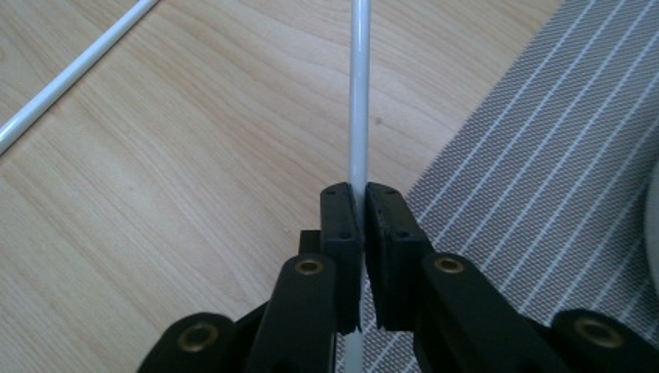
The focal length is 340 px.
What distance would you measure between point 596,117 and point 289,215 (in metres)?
0.169

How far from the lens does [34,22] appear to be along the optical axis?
0.631ft

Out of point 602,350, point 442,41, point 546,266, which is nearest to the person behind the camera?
point 602,350

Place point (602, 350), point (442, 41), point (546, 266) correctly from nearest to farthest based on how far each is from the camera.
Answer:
point (602, 350) < point (546, 266) < point (442, 41)

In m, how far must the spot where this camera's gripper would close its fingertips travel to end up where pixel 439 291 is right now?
0.054

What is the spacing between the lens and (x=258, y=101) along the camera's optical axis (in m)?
0.182

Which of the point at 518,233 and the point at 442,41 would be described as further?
the point at 442,41

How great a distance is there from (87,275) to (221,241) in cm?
6.8

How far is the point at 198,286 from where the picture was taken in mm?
165

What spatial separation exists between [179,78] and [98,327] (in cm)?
13.3

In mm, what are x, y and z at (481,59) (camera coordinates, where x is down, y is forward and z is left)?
(-70, 185, -84)

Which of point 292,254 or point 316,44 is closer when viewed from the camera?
point 292,254

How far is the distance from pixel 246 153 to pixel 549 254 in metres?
0.160

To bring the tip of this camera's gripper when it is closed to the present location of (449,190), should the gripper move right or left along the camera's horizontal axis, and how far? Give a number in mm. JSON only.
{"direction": "right", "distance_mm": 53}

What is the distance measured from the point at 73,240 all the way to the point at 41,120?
6.9 centimetres

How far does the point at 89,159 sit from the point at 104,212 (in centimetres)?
3.0

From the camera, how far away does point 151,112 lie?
182mm

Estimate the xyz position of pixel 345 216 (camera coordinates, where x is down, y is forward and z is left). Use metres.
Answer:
(0.007, 0.083, -0.004)

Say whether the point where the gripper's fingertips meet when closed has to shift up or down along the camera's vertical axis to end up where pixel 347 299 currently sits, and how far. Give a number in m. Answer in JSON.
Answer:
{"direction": "down", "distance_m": 0.019}

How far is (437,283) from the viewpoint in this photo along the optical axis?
0.064 meters

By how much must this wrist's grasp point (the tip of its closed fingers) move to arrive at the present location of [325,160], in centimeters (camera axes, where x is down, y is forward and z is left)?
(-2.0, 6.3, 1.1)

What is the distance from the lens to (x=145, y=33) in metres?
0.190

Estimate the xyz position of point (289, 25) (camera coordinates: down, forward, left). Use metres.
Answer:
(-0.091, 0.190, 0.022)

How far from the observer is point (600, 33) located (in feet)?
0.612

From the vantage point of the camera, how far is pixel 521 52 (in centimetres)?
18.6

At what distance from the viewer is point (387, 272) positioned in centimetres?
7.4
